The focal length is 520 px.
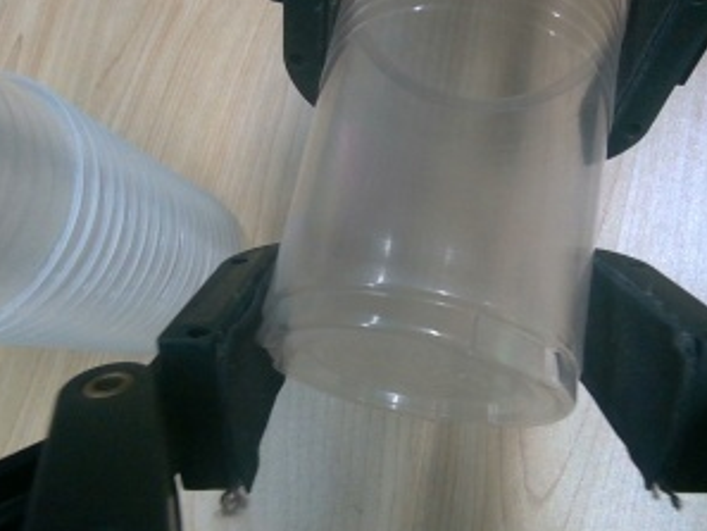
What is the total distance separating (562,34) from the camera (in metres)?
0.075

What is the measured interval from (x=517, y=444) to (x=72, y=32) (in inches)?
11.14

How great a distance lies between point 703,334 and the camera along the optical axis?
0.066 meters

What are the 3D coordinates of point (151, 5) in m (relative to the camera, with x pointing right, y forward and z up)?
(-0.099, 0.258, 0.127)

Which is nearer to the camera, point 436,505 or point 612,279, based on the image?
point 612,279

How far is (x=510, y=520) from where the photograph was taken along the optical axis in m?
0.168

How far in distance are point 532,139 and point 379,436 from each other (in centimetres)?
13.9

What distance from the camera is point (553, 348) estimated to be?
72 mm

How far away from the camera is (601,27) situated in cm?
9.2

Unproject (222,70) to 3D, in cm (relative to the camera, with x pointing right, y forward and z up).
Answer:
(-5.9, 23.7, 8.8)

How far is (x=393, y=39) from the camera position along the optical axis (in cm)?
7.6

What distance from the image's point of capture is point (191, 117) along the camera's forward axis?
23.6 cm

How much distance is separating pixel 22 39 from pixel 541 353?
0.313m

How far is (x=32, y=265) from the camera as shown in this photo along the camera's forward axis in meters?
0.126

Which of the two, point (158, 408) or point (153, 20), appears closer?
point (158, 408)

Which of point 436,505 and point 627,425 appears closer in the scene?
point 627,425

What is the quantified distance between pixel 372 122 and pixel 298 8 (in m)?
0.033
